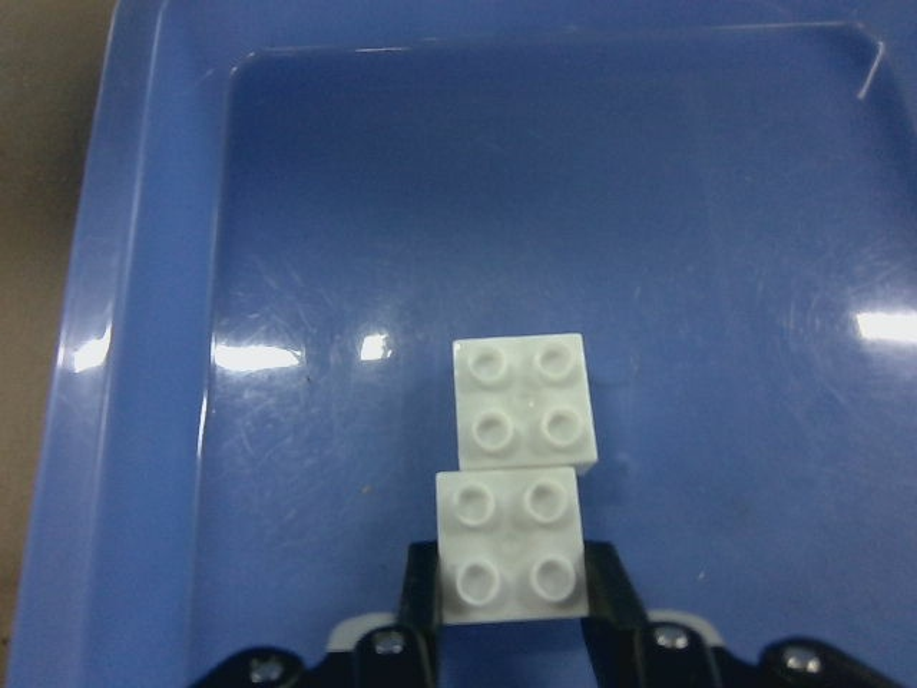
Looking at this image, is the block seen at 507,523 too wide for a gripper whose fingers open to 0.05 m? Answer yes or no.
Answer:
No
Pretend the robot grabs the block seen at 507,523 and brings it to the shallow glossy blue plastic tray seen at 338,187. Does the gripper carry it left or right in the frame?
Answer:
Left
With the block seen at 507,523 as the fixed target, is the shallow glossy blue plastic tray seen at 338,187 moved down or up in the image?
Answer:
Down
